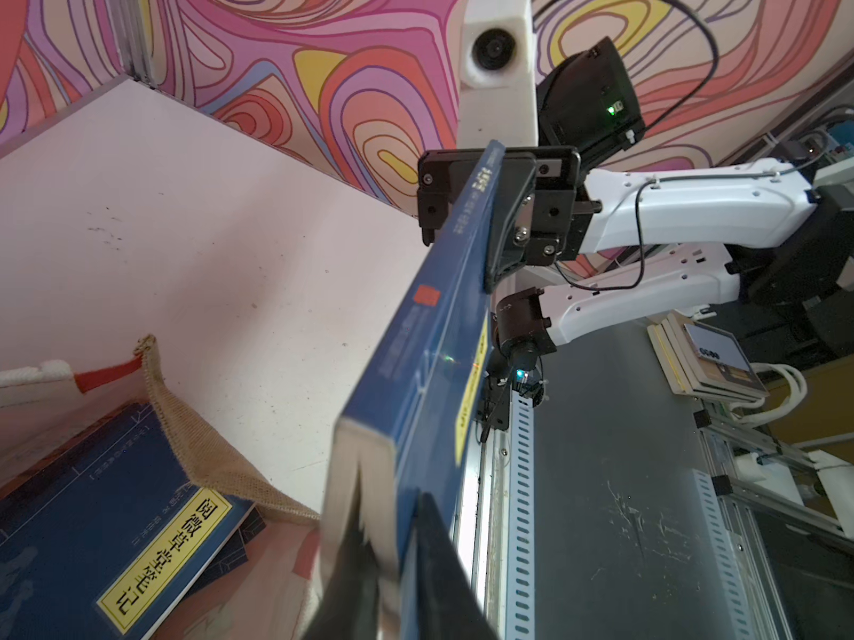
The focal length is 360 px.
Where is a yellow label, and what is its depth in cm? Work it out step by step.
Pixel: (180, 538)
Edges: (149, 544), (178, 570)
Apparent size = √((178 - 149)² + (570 - 544)²) = 39 px
True size ≈ 2.9 cm
Depth = focal length × true size / apparent size = 360 × 2.9 / 39 = 26.8 cm
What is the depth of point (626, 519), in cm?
53.7
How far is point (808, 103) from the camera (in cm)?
49.6
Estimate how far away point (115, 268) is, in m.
0.461
